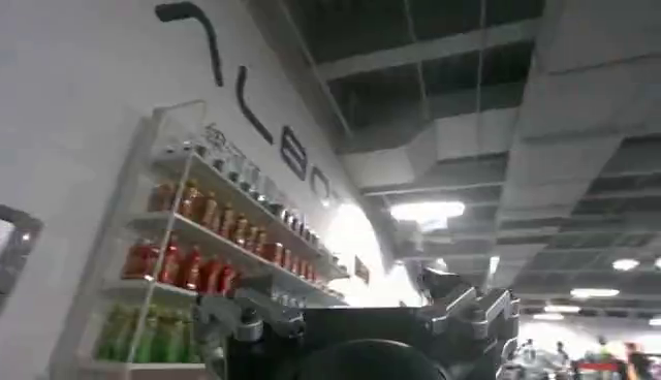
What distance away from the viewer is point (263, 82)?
320.8 cm

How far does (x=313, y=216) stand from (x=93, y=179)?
108.24 inches

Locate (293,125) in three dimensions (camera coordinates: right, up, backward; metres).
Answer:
(-0.451, 0.789, -3.796)

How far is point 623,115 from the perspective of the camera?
3.753 metres

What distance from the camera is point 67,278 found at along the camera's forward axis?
4.821 feet

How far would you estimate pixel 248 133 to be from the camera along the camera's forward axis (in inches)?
114.99

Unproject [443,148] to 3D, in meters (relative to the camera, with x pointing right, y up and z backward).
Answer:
(1.706, 0.759, -5.345)

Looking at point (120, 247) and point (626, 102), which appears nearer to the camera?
point (120, 247)

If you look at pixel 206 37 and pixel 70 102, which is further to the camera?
pixel 206 37

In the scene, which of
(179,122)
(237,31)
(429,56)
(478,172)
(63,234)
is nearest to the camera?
(63,234)

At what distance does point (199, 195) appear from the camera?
72.67 inches

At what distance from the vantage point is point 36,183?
138.7cm

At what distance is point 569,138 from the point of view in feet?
13.586

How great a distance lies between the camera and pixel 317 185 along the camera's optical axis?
14.217ft

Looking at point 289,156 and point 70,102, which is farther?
point 289,156

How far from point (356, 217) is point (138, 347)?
15.285 feet

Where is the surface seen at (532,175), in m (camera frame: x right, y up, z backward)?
(2.869, 0.315, -4.927)

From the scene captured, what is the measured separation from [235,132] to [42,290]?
168.9cm

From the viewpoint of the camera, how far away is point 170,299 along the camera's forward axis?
163.4 centimetres

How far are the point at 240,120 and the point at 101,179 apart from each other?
1.329 metres

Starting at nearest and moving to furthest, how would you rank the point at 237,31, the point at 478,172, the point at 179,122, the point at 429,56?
1. the point at 179,122
2. the point at 237,31
3. the point at 429,56
4. the point at 478,172

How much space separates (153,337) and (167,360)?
0.128 metres

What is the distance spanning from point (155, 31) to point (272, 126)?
1426mm
